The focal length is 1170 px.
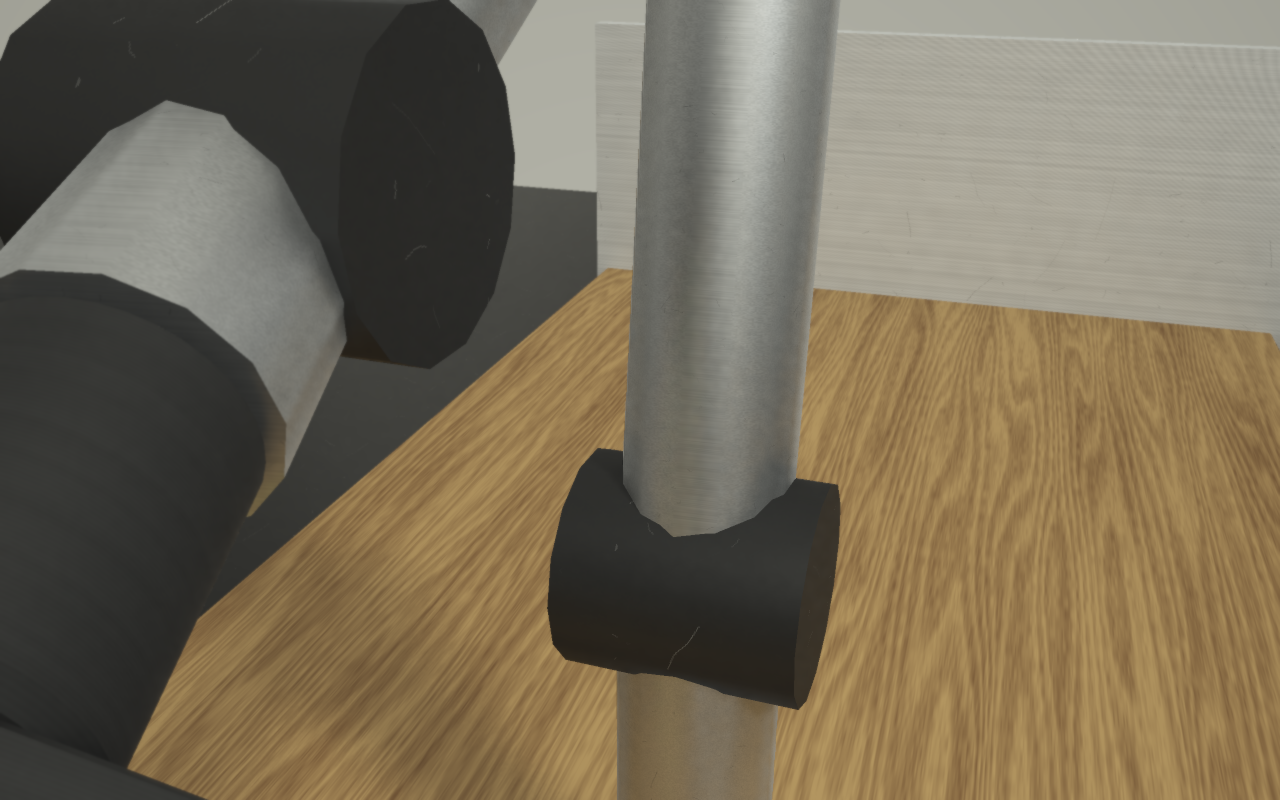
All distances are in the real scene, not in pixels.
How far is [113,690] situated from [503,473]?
2.261 feet

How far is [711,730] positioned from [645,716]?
0.020 metres

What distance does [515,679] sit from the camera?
23.82 inches

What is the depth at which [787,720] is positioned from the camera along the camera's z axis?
57.6 cm

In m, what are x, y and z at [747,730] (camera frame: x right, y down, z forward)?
(0.032, 0.099, 0.351)

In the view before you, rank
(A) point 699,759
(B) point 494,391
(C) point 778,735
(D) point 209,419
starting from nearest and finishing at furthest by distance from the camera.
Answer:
1. (D) point 209,419
2. (A) point 699,759
3. (C) point 778,735
4. (B) point 494,391

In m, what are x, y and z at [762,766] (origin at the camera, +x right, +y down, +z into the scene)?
(0.038, 0.114, 0.364)

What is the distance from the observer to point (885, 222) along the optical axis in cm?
115.7

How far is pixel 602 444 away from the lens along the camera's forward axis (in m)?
0.862

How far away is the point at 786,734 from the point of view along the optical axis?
567mm

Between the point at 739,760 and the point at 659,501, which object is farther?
the point at 739,760

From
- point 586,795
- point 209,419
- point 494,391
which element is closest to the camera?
point 209,419

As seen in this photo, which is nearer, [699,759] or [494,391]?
[699,759]

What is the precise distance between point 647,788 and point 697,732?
1.19 inches

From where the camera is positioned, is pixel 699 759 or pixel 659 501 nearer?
pixel 659 501

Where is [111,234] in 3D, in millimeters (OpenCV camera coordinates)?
(-73, -23, 163)

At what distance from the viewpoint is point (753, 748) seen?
0.357m

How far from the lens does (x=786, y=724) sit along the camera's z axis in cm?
57.3

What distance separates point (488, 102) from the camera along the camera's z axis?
22.9cm

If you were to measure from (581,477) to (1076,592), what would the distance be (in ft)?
1.456

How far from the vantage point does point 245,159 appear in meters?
0.185

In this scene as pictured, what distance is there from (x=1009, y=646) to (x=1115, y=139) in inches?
24.17
